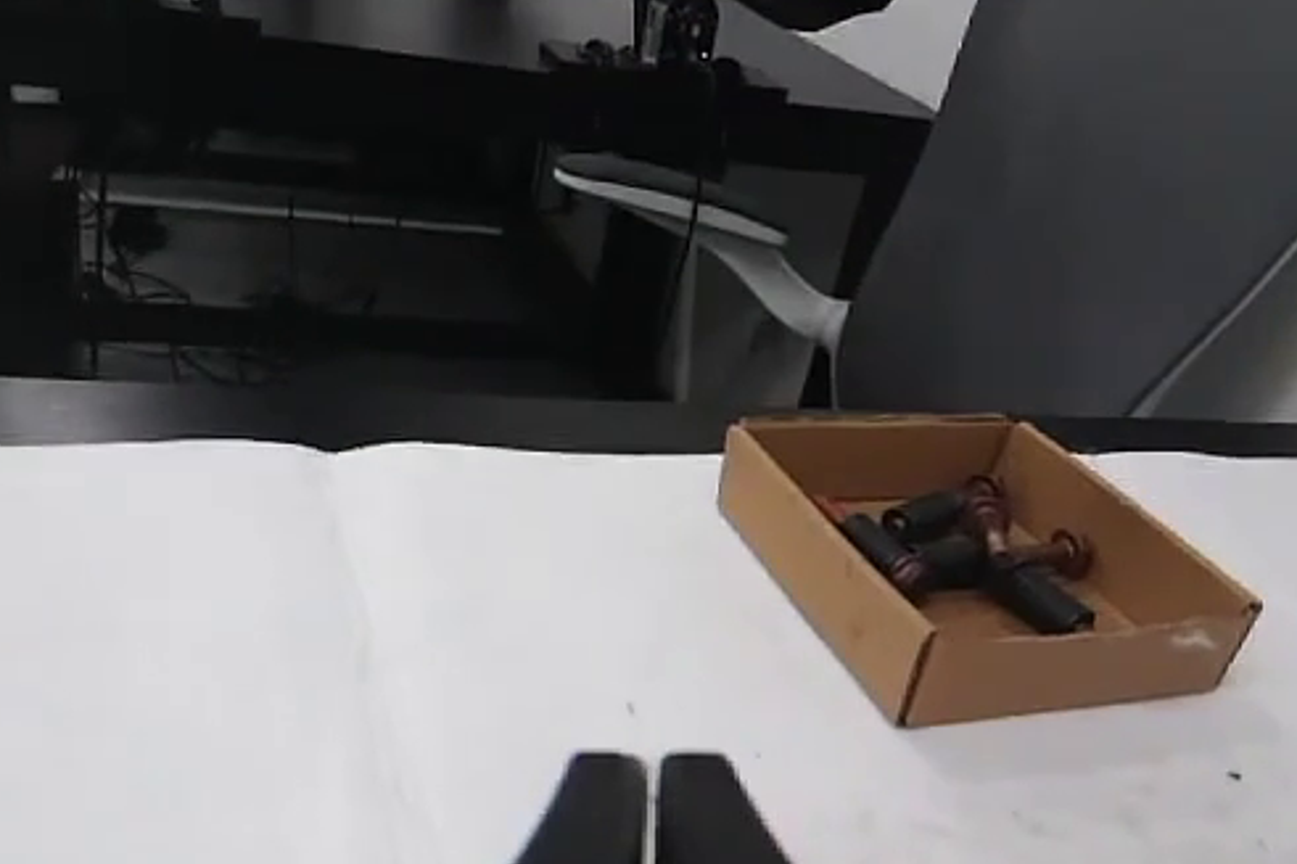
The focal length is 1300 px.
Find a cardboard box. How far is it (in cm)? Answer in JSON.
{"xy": [941, 661], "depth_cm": 42.1}
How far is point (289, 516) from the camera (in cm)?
48.0
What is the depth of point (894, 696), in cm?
43.1
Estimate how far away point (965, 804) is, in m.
0.402
